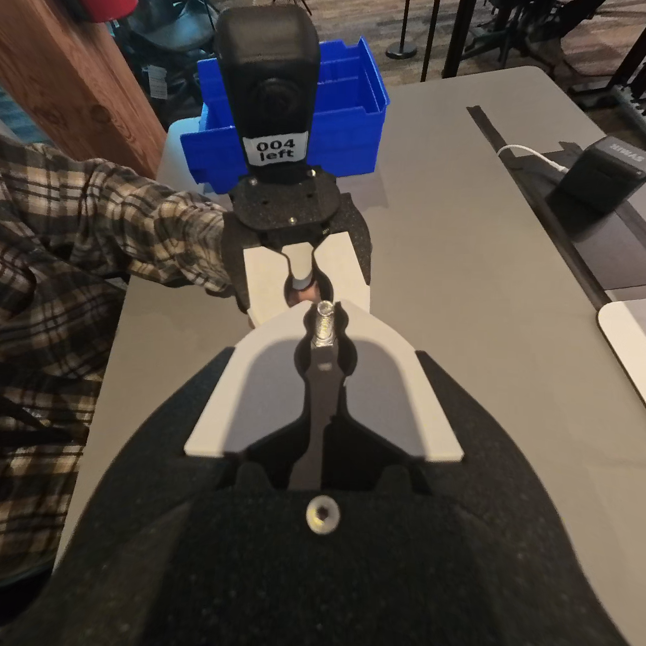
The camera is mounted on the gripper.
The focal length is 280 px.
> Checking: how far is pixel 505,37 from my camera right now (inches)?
roughly 70.5 in
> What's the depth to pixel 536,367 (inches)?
roughly 11.4 in
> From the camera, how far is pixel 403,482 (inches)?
roughly 2.2 in
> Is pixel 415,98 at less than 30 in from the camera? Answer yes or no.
yes
